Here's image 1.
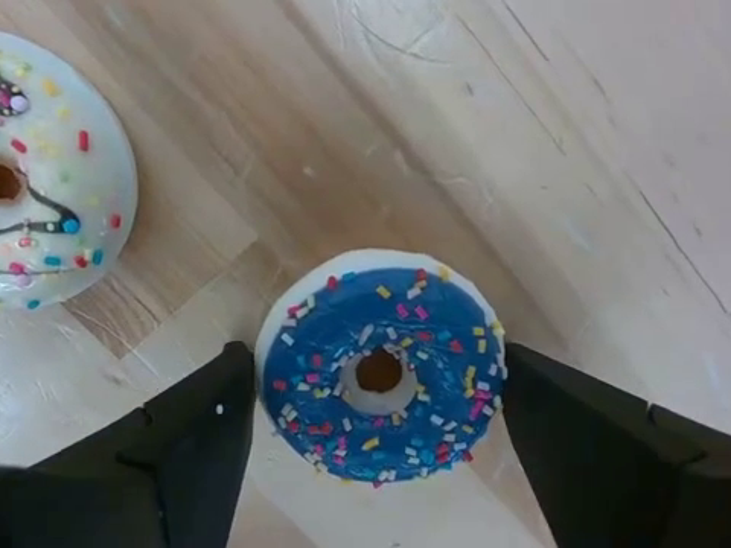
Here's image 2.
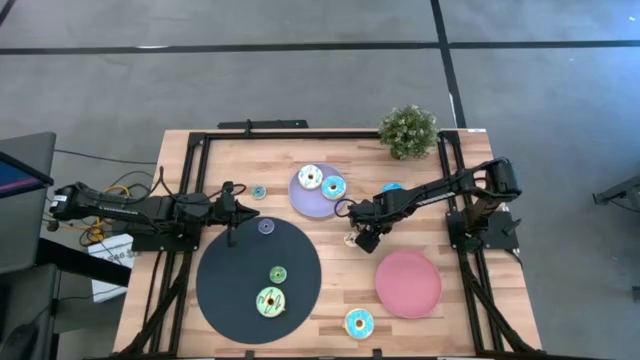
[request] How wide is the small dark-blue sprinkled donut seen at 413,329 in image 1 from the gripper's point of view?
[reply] 1.7 inches
